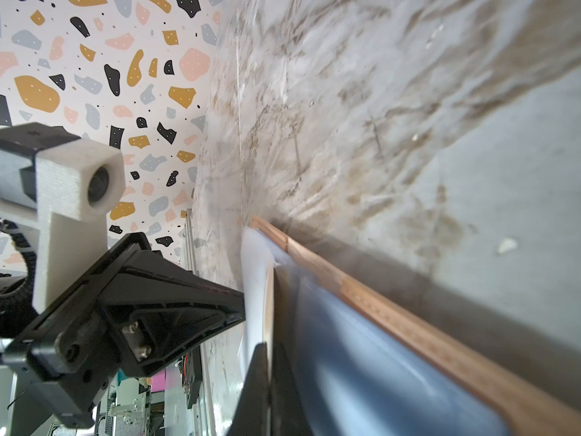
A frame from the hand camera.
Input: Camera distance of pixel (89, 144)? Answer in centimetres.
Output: 11.2cm
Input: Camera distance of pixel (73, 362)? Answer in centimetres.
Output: 10.6cm
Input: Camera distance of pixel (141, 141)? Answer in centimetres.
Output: 51.5cm
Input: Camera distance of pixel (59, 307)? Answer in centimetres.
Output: 11.5cm
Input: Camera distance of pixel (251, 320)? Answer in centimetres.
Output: 14.1cm
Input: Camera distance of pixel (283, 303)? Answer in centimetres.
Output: 11.5cm
